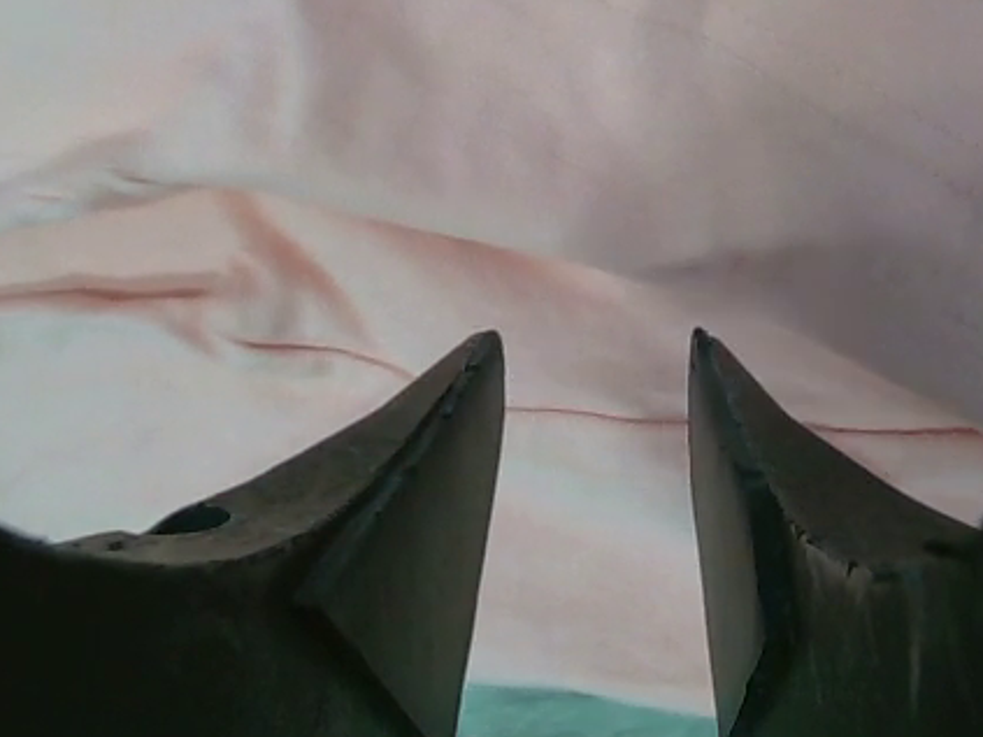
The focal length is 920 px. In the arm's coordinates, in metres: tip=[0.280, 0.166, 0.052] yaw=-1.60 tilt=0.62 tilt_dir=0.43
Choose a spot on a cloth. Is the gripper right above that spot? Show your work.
Cloth: at (888, 40)
Going straight down, the gripper lands at: (656, 281)
Error right in the image ≈ 0.041 m
Error up in the image ≈ 0.048 m
Image right, in the arm's axes = (cos(yaw), sin(yaw)) = (cos(-1.60), sin(-1.60)) = (-0.029, -1.000)
Image up, in the arm's axes = (-sin(yaw), cos(yaw)) = (1.000, -0.029)
Move = error right * image right + error up * image up = 0.041 * (-0.029, -1.000) + 0.048 * (1.000, -0.029) = (0.047, -0.042) m
Target = tip + move = (0.280, 0.166) + (0.047, -0.042) = (0.327, 0.124) m
Length of the move = sqrt(0.047^2 + (-0.042)^2) = 0.063 m
Lined up (within 0.02 m)? 0.063 >= 0.02, so no
